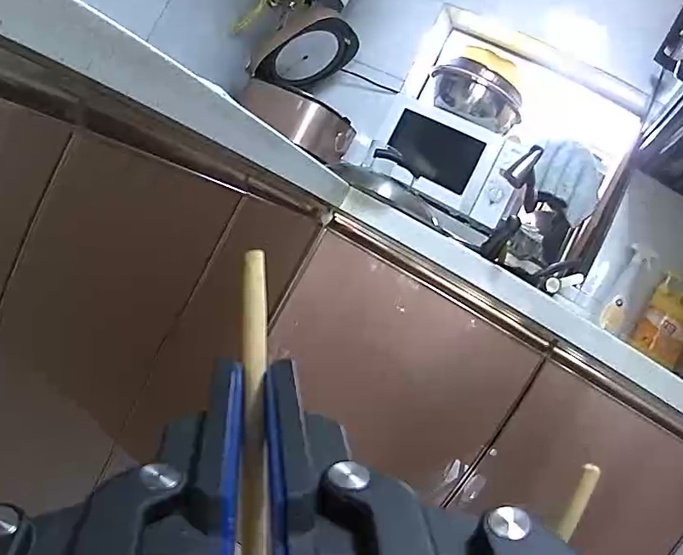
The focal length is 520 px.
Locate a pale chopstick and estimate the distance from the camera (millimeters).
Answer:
(254,328), 137 millimeters

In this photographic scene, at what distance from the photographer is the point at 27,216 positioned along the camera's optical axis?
0.345m

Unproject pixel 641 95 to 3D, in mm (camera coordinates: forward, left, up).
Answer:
(1289, -907, 501)

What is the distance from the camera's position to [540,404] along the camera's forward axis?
814mm

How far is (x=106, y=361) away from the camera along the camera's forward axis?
553mm

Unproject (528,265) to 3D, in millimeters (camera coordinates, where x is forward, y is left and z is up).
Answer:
(1297, -488, 24)

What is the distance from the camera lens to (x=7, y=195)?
0.317 m

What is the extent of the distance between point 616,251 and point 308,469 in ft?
4.671

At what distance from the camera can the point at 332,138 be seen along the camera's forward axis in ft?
4.229

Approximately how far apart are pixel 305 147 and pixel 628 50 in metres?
1.034

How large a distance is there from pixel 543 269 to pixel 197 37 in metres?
1.023

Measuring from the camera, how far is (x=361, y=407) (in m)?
0.894

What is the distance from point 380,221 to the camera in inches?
35.32

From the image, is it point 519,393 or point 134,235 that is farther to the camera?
point 519,393

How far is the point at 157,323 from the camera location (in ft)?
1.991

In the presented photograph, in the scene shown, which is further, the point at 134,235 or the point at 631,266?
the point at 631,266

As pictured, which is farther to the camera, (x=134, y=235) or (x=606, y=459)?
(x=606, y=459)

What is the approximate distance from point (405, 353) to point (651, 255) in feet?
2.751
